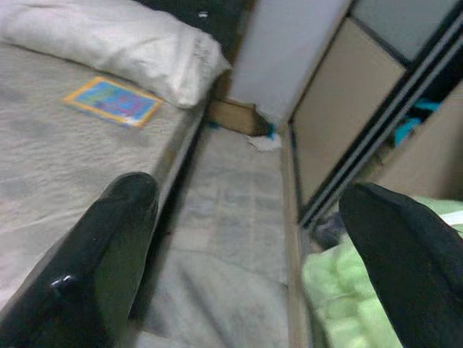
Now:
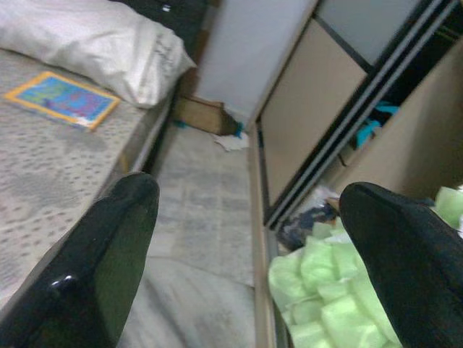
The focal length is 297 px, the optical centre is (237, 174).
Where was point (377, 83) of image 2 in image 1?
[416, 79]
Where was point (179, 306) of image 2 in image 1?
[214, 299]
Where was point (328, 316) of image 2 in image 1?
[364, 311]
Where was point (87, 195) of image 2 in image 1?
hidden
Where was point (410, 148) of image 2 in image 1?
[453, 146]
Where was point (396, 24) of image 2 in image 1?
[438, 18]
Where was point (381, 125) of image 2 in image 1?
[421, 122]
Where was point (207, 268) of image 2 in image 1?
[241, 264]
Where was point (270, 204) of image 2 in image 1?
[304, 204]
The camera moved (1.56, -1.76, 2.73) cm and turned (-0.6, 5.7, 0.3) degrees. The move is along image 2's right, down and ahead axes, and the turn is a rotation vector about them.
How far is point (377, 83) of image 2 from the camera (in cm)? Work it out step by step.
Same point in image 1: (416, 79)
Lens distortion: small
Corrected for the turn = (416, 79) rotated by (0.6, -5.7, -0.3) degrees = (378, 80)
Disparity in y = 80 − 83 = -3 px, too small to triangulate
Estimated depth ≈ 81.2 cm
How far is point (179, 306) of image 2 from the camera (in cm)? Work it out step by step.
Same point in image 1: (214, 299)
Lens distortion: small
Corrected for the turn = (214, 299) rotated by (0.6, -5.7, -0.3) degrees = (185, 297)
Disparity in y = 297 − 306 = -9 px, too small to triangulate
Estimated depth ≈ 90.9 cm
